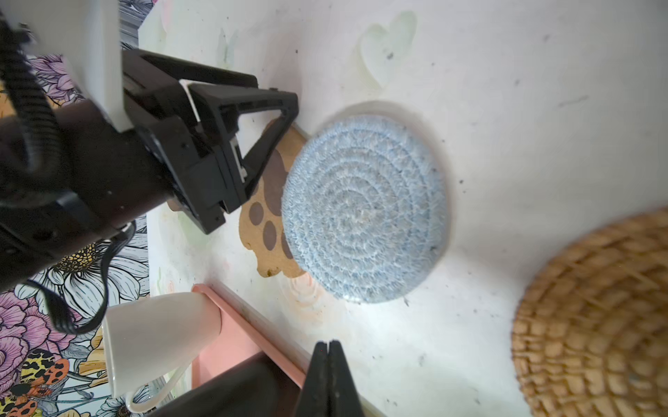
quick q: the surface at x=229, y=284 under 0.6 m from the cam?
yes

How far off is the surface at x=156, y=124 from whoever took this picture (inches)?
around 3.8 in

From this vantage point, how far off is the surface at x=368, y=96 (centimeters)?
around 13.8 cm

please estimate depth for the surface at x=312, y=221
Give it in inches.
around 6.3 in

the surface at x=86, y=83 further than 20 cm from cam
no

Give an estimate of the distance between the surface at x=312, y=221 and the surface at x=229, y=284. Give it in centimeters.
around 17.4 cm

